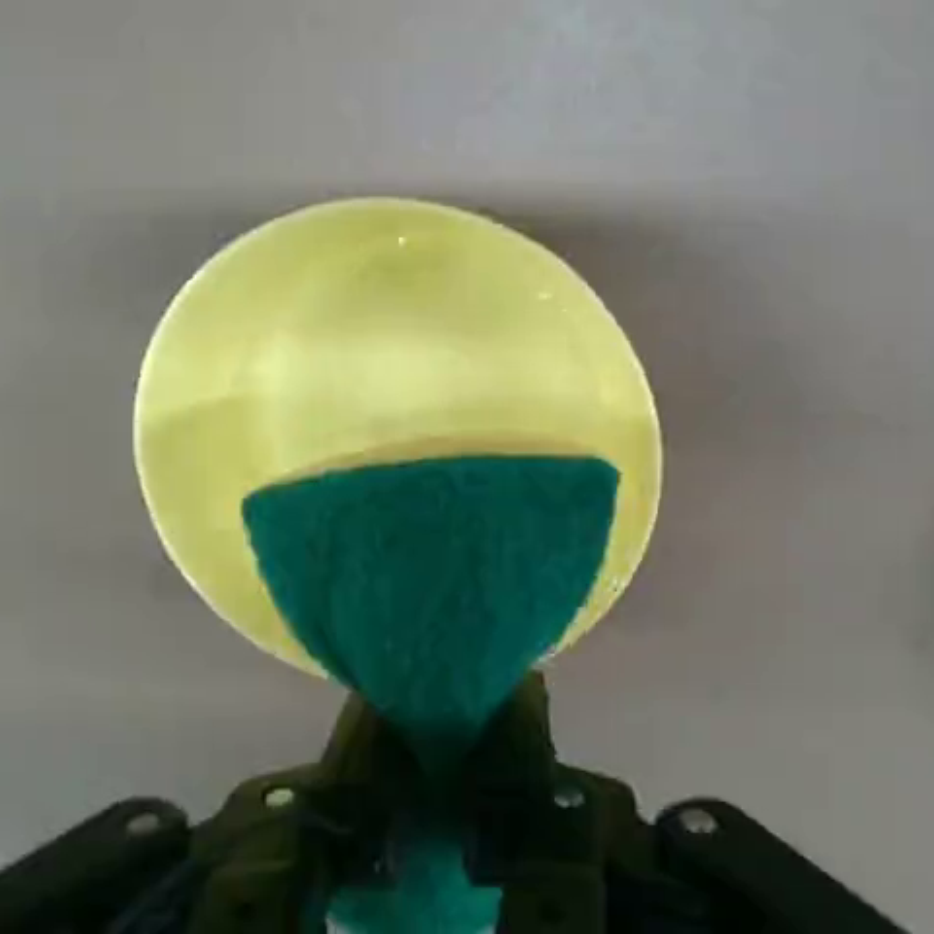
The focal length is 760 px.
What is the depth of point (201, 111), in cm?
18.3
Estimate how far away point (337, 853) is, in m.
0.11
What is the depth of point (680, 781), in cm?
25.6
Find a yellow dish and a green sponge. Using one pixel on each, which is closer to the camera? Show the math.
Yellow dish: at (364, 329), depth ≈ 19.4 cm
Green sponge: at (425, 578), depth ≈ 12.5 cm
Compare the depths: 12.5 < 19.4
Closer to the camera: green sponge
